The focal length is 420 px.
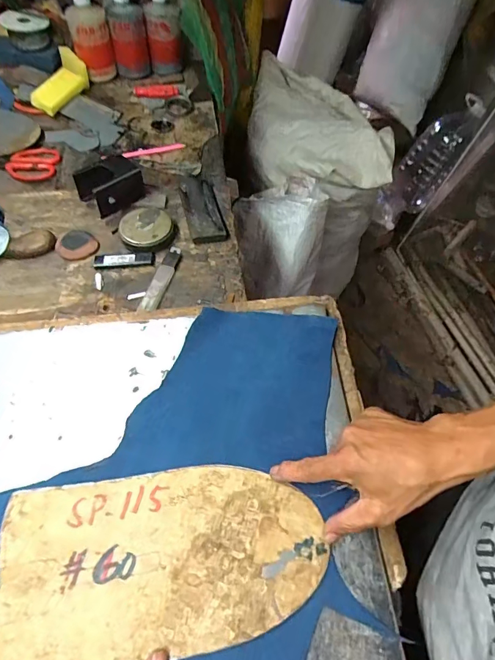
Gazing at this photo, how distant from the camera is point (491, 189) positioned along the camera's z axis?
1.519 m

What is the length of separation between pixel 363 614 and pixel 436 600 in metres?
0.112

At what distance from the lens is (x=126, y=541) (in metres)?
0.401

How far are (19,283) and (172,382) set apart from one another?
274 mm

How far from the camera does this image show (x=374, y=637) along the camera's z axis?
369mm

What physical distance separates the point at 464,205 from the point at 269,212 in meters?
1.115

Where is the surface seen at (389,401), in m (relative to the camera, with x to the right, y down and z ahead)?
(0.501, 0.249, 1.486)

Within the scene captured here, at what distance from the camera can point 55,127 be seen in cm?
78.6

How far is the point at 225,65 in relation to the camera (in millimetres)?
894

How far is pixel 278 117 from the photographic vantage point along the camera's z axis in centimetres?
108.4

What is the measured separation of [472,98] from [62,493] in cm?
164.3

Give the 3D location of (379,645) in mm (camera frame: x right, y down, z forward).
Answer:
(110, 260, 366)

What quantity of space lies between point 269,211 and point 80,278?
0.481 m

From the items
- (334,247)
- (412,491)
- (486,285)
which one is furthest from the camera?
(486,285)

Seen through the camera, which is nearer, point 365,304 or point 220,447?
point 220,447

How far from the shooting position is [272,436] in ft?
1.506

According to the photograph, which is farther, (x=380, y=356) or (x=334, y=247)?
(x=380, y=356)

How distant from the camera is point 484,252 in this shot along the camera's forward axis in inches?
61.94

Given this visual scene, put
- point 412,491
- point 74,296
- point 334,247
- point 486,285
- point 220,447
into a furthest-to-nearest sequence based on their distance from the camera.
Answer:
point 486,285
point 334,247
point 74,296
point 220,447
point 412,491

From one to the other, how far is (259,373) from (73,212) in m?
0.403

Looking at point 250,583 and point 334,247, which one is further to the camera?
point 334,247

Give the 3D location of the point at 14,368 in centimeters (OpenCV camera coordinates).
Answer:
(-26.3, 4.2, 48.9)

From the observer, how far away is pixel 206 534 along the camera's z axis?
1.323ft
